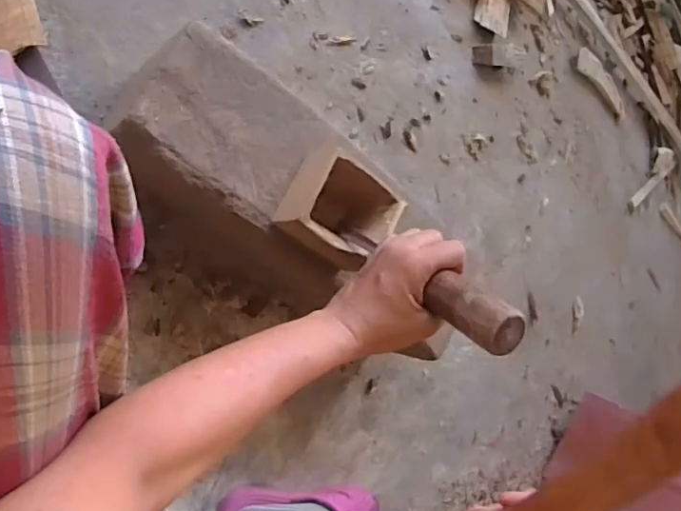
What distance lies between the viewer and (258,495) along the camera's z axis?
0.704 metres

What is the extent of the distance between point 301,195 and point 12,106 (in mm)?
418

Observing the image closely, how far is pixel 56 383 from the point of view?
20.8cm

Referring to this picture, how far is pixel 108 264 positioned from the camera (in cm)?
21.4

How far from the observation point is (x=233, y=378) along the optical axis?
0.350 meters

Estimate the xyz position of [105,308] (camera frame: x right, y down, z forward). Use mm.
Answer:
(-99, 22, 232)

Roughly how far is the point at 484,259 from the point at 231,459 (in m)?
0.540

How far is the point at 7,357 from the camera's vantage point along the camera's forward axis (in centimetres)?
17.7

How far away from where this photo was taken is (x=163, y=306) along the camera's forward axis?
66.0 centimetres

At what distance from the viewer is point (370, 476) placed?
826mm

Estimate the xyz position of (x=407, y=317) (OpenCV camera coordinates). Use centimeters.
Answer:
(5.1, 4.6, 44.0)

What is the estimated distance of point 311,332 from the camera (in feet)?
1.364

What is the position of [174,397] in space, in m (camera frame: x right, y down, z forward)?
(-0.093, 0.080, 0.314)

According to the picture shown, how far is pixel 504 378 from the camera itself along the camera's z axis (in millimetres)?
1015
